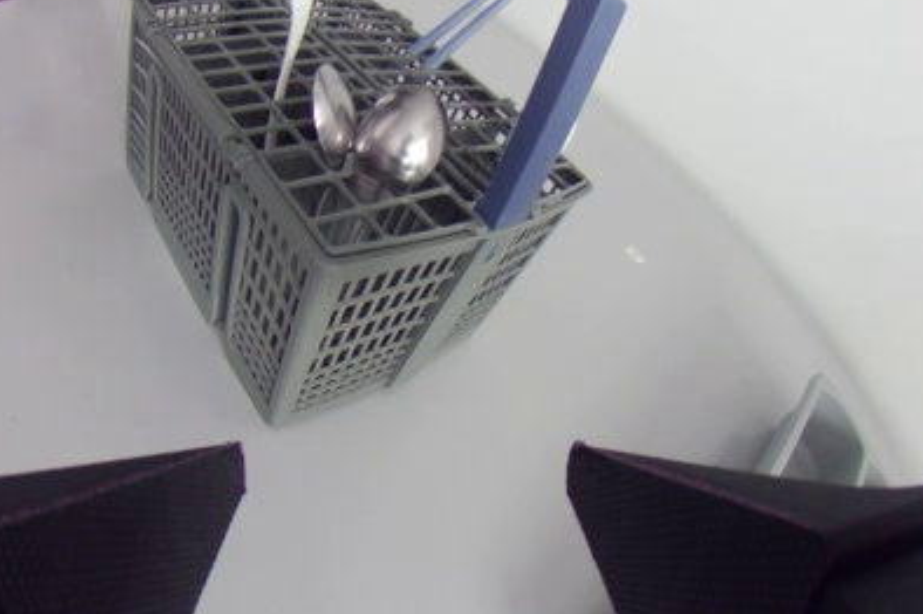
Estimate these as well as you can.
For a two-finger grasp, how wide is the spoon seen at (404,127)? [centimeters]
3.0 centimeters

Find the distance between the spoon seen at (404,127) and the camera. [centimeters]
16.9 centimeters

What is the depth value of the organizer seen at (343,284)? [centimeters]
16.9 centimeters

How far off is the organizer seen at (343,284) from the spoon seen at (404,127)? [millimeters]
56 millimeters

